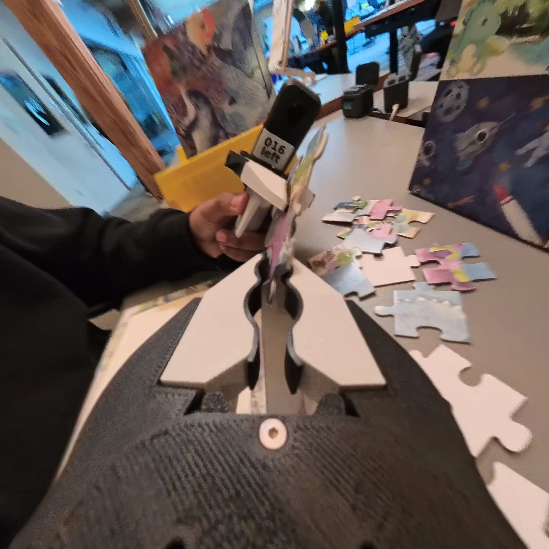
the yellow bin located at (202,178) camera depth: 455mm
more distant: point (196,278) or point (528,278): point (196,278)
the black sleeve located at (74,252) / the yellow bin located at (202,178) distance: 248mm
